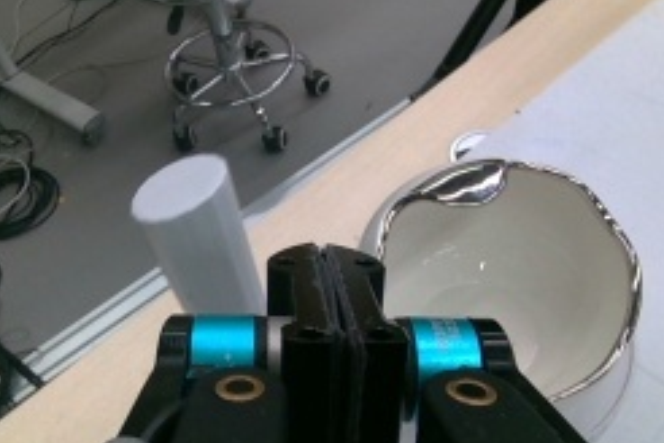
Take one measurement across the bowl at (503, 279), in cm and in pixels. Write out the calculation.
Physical size ~ 12.9 cm
Edges: (397, 193), (633, 340)
Size in pixels = sqrt((633 - 397)**2 + (340 - 193)**2) = 278 px
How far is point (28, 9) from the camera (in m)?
1.960
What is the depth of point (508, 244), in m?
0.327
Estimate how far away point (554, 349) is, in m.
0.313
